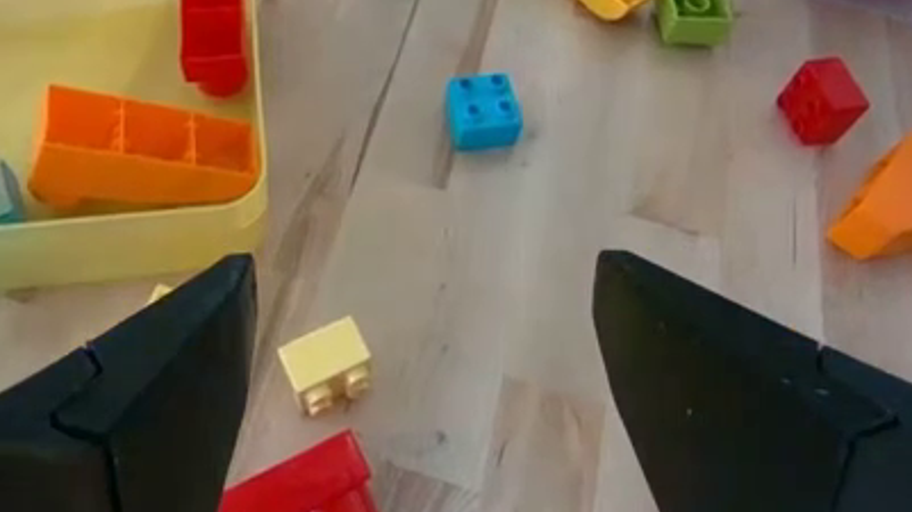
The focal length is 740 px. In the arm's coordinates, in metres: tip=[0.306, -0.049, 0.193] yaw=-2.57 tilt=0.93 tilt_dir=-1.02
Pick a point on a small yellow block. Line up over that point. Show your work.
Small yellow block: at (326, 358)
Where the gripper would land: (376, 500)
Offset right in the picture ≈ -0.020 m
Offset up in the picture ≈ 0.046 m
Picture right, in the arm's axes = (cos(yaw), sin(yaw)) = (cos(-2.57), sin(-2.57)) = (-0.841, -0.541)
Picture up, in the arm's axes = (-sin(yaw), cos(yaw)) = (0.541, -0.841)
Move = offset right * picture right + offset up * picture up = -0.020 * (-0.841, -0.541) + 0.046 * (0.541, -0.841) = (0.042, -0.028) m
Target = tip + move = (0.306, -0.049) + (0.042, -0.028) = (0.348, -0.077) m
Length of the move = sqrt(0.042^2 + (-0.028)^2) = 0.050 m
Lined up to begin with (within 0.02 m)? 0.050 >= 0.02, so no
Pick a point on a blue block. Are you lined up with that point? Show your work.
Blue block: at (483, 108)
Where the gripper would land: (376, 500)
Offset right in the picture ≈ 0.053 m
Offset up in the picture ≈ 0.175 m
Picture right, in the arm's axes = (cos(yaw), sin(yaw)) = (cos(-2.57), sin(-2.57)) = (-0.841, -0.541)
Picture up, in the arm's axes = (-sin(yaw), cos(yaw)) = (0.541, -0.841)
Move = offset right * picture right + offset up * picture up = 0.053 * (-0.841, -0.541) + 0.175 * (0.541, -0.841) = (0.050, -0.176) m
Target = tip + move = (0.306, -0.049) + (0.050, -0.176) = (0.356, -0.225) m
Length of the move = sqrt(0.050^2 + (-0.176)^2) = 0.183 m
Lined up (within 0.02 m)? 0.183 >= 0.02, so no
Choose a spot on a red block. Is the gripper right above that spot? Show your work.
Red block: at (822, 98)
Where the gripper would land: (376, 500)
Offset right in the picture ≈ 0.220 m
Offset up in the picture ≈ 0.178 m
Picture right, in the arm's axes = (cos(yaw), sin(yaw)) = (cos(-2.57), sin(-2.57)) = (-0.841, -0.541)
Picture up, in the arm's axes = (-sin(yaw), cos(yaw)) = (0.541, -0.841)
Move = offset right * picture right + offset up * picture up = 0.220 * (-0.841, -0.541) + 0.178 * (0.541, -0.841) = (-0.089, -0.269) m
Target = tip + move = (0.306, -0.049) + (-0.089, -0.269) = (0.217, -0.318) m
Length of the move = sqrt((-0.089)^2 + (-0.269)^2) = 0.283 m
Lined up (within 0.02 m)? 0.283 >= 0.02, so no
